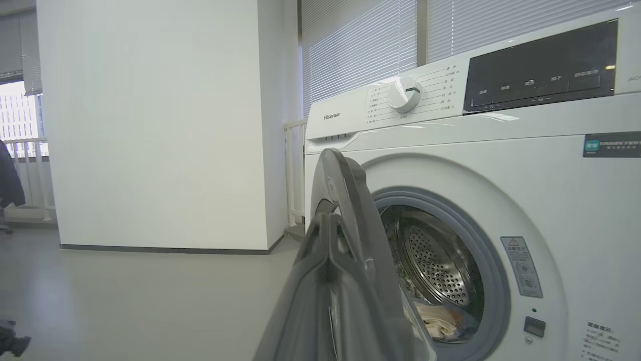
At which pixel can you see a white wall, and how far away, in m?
(150, 126), 1.509 m

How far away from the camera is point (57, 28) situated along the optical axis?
138.2 centimetres

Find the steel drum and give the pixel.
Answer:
[435,261]

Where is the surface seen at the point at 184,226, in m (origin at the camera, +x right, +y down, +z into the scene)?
(-0.910, 0.312, 1.645)

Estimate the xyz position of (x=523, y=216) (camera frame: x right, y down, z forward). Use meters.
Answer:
(0.249, 0.045, 0.297)

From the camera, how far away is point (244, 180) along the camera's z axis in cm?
153.7

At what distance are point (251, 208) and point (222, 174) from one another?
280 mm

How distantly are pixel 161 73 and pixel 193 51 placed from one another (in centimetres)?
23.9

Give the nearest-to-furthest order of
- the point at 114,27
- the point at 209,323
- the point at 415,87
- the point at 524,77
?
the point at 524,77, the point at 415,87, the point at 209,323, the point at 114,27

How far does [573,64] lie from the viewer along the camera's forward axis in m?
0.247

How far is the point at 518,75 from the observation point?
284mm

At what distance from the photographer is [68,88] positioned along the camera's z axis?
4.780ft

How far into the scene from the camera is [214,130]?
1508mm

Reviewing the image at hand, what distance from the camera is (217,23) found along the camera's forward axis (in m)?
1.377

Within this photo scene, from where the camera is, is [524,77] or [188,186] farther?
[188,186]

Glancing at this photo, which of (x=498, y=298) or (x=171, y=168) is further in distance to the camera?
(x=171, y=168)

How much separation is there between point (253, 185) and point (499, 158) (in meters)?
1.396

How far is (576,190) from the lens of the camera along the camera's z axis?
0.249 m

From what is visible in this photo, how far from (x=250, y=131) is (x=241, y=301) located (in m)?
0.923
